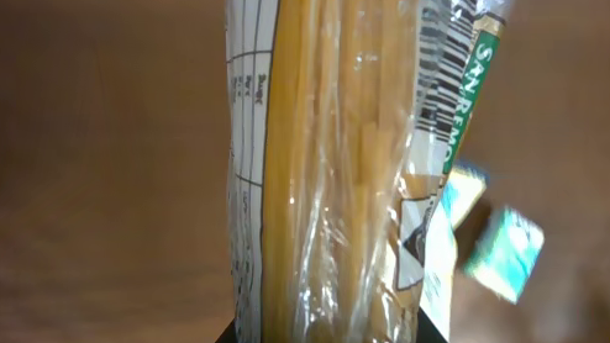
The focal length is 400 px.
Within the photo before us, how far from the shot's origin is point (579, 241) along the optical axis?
427 mm

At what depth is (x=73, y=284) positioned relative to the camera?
33.8 cm

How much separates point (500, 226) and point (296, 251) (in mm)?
368

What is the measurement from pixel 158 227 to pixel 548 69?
453 mm

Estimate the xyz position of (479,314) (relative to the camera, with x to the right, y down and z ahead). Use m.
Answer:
(0.178, 0.145, 0.396)

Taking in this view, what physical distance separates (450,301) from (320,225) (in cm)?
35.2

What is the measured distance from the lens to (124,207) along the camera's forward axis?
352 millimetres

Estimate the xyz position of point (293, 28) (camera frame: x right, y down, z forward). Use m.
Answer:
(-0.002, -0.024, 0.067)

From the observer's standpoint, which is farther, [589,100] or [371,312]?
[589,100]

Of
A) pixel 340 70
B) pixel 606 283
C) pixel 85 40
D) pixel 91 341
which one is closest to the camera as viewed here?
pixel 340 70

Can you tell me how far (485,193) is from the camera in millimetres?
413

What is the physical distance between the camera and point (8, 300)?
0.329 meters

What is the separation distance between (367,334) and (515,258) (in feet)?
1.219

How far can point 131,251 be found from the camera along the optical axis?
34.9cm

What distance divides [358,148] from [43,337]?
14.32 inches

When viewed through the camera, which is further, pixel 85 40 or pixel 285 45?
pixel 85 40

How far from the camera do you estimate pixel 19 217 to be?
13.27 inches

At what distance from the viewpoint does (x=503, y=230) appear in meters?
0.378

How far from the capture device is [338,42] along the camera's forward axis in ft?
0.220

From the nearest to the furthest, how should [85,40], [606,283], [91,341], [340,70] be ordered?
[340,70]
[91,341]
[85,40]
[606,283]

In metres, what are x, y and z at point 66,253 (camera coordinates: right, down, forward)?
(-0.194, 0.067, 0.340)

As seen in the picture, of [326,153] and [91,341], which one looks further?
[91,341]

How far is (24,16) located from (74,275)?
0.224 meters
